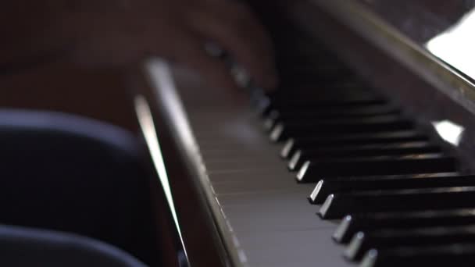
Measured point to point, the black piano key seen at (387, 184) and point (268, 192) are 6.1 centimeters apart.
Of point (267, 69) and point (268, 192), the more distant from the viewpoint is point (267, 69).
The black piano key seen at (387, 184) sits 50.0 centimeters from the camera.
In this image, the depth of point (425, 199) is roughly 48.1 centimeters.
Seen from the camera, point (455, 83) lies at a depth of 51.4 centimeters.
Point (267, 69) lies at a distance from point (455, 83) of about 19.0 centimeters.
